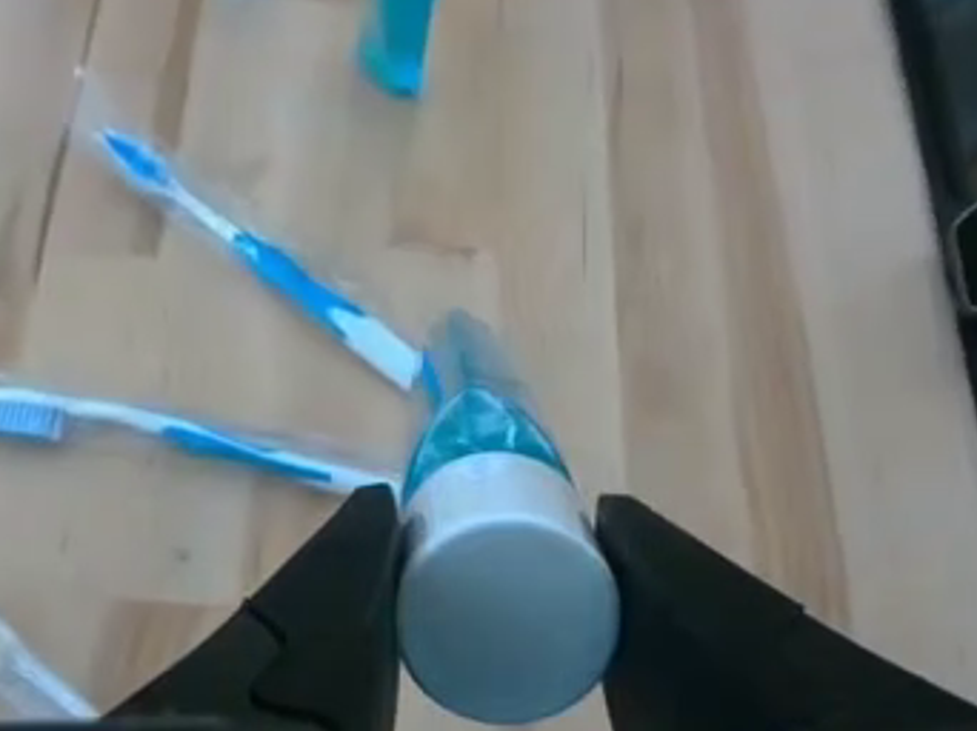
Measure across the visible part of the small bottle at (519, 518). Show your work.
Actual size ≈ 1.8 cm
Edges: (407, 518), (587, 518)
Size in the image = 587 - 407 = 180 px
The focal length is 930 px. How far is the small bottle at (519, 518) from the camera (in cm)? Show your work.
Depth = focal length · actual size / size in the image = 930 · 1.8 / 180 = 9.3 cm
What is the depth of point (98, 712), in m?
0.28
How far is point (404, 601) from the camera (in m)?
0.09
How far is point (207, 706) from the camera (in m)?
0.06
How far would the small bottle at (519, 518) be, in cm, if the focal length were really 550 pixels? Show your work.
Depth = focal length · actual size / size in the image = 550 · 1.8 / 180 = 5.5 cm
